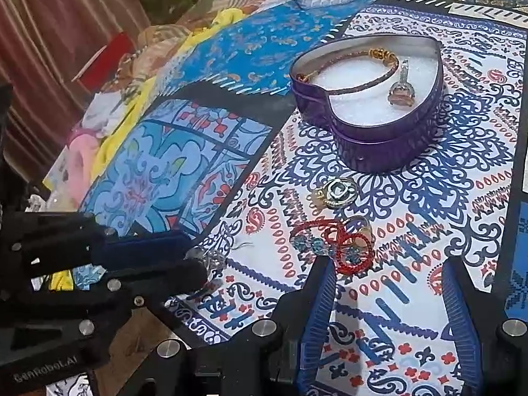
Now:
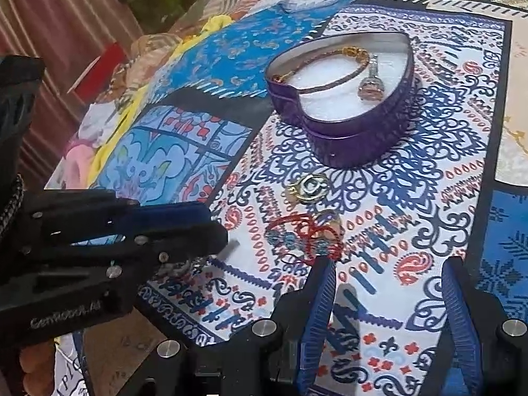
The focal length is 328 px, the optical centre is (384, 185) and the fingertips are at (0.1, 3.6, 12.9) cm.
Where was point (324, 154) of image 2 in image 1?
[351, 157]
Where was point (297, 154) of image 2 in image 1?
[323, 157]
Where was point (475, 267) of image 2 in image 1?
[506, 278]
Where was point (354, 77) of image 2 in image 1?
[384, 81]
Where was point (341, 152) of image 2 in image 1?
[370, 157]
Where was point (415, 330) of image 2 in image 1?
[450, 340]
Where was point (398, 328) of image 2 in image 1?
[434, 337]
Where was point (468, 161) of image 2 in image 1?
[496, 171]
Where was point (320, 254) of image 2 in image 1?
[350, 261]
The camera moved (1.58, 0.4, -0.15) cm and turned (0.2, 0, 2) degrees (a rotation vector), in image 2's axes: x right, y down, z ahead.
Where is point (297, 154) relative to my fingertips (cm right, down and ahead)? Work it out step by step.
In image 1: (323, 157)
Lens distortion: small
With the camera's turn undone = (323, 157) rotated by (-0.2, 0, -2) degrees = (322, 160)
Parallax in x = 322 - 297 = 25 px
Pixels from centre = 322 - 384 = -62 px
Depth = (focal length * move right - pixels from centre * move ahead) / parallax = (328 * 1.58 - (-62) * (-0.15)) / 25 = (518.24 - 9.3) / 25 = 508.94 / 25 = 20.4 cm
Right of the camera = (x - centre x) * depth / focal length = (297 - 384) * 20.4 / 328 = -5.4 cm
Down from the camera = (y - centre y) * depth / focal length = (154 - 185) * 20.4 / 328 = -1.9 cm
Offset = (right, down, depth) - fingertips = (-5.4, -1.9, 20.4) - (0.1, 3.6, 12.9) = (-5.5, -5.5, 7.5) cm
Between the fingers? no
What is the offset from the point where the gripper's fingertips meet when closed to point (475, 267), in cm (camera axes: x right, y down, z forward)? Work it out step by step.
In image 1: (506, 278)
Lens distortion: too large to triangulate
Estimated depth: about 13.1 cm
Right of the camera: about 3.9 cm
Down from the camera: about 3.4 cm
Offset = (right, down, depth) - fingertips = (3.9, 3.4, 13.1) - (0.1, 3.6, 12.9) = (3.8, -0.2, 0.2) cm
Between the fingers? maybe
